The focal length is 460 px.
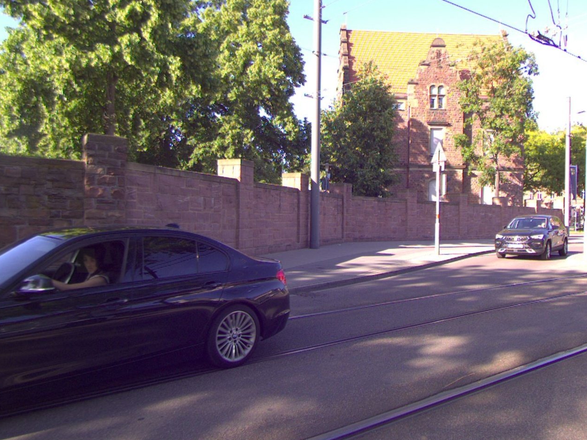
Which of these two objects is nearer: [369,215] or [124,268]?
[124,268]

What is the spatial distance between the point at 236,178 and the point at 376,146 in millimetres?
14358

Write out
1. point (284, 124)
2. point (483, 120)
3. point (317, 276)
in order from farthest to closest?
point (483, 120) > point (284, 124) > point (317, 276)

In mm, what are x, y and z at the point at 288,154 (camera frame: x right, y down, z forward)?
(-300, -4684, 34096)

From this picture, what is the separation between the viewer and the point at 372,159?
25.5 m

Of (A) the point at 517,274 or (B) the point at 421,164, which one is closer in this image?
(A) the point at 517,274

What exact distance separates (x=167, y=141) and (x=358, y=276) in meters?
31.4

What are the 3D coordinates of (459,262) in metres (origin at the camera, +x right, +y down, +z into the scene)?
(5.20, 1.28, 14.10)

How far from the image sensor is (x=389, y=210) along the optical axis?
23262mm

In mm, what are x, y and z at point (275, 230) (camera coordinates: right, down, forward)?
(-566, 317, 15296)

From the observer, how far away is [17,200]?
8.48m

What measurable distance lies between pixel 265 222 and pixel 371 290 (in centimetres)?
619

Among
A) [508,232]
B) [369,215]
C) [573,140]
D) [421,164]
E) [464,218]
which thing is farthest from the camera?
[573,140]

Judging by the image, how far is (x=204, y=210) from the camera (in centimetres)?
1174

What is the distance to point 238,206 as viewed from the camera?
13034mm

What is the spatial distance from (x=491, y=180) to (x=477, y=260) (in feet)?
88.3

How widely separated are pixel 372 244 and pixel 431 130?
27930 millimetres

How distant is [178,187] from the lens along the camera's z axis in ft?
35.4

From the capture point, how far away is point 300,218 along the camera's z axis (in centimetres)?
1689

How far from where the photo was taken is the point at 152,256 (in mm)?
4781

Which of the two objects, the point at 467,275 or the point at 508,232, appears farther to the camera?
the point at 508,232

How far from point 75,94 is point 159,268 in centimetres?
1557

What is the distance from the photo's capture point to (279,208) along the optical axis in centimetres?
1550
